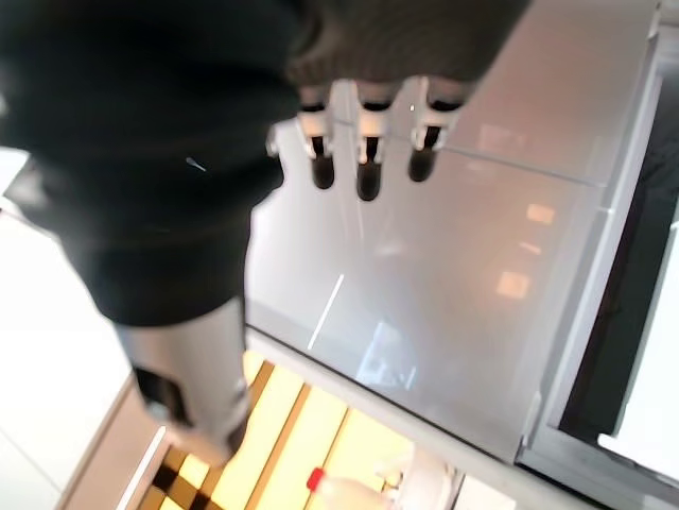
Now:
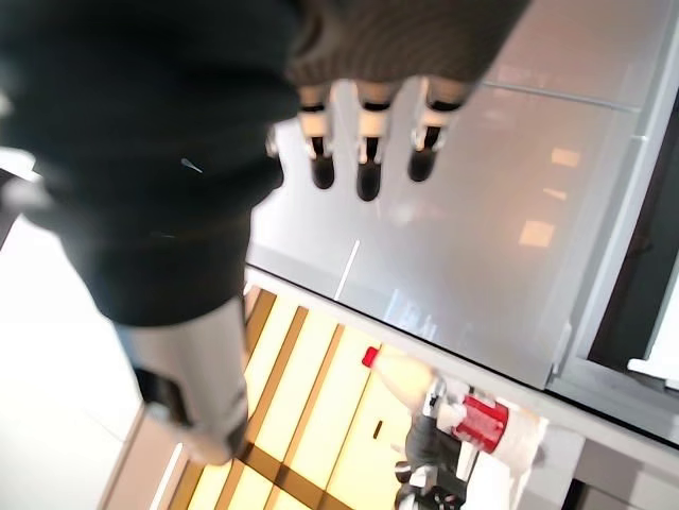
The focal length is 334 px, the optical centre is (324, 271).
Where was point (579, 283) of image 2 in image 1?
[549, 349]
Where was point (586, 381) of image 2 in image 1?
[556, 454]
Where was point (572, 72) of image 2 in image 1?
[542, 145]
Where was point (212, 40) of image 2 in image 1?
on the gripper
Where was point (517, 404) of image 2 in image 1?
[485, 482]
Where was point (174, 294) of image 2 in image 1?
on the gripper
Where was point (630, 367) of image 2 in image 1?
[600, 442]
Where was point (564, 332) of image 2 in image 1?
[535, 400]
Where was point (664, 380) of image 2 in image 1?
[633, 461]
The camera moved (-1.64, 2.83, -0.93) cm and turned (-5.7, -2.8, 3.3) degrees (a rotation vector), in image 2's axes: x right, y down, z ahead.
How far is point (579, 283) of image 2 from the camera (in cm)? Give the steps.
Match in image 1: (549, 349)
Lens distortion: small
Without the rotation = (549, 349) rotated by (5.7, 2.8, -3.3) degrees = (573, 303)
Disparity in y = 303 - 283 = 20 px
Pixels from centre = 303 - 271 = 32 px
Depth = (focal length * move down - pixels from centre * move ahead) / disparity = (334 * 2.83 - 32 * (-0.93)) / 20 = (945.22 - (-29.76)) / 20 = 974.98 / 20 = 48.7 cm
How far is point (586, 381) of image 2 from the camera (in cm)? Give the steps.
Match in image 1: (556, 454)
Lens distortion: small
Without the rotation = (556, 454) rotated by (5.7, 2.8, -3.3) degrees = (579, 405)
Disparity in y = 405 - 381 = 24 px
Pixels from centre = 405 - 271 = 134 px
Depth = (focal length * move down - pixels from centre * move ahead) / disparity = (334 * 2.83 - 134 * (-0.93)) / 24 = (945.22 - (-124.62)) / 24 = 1069.84 / 24 = 44.6 cm
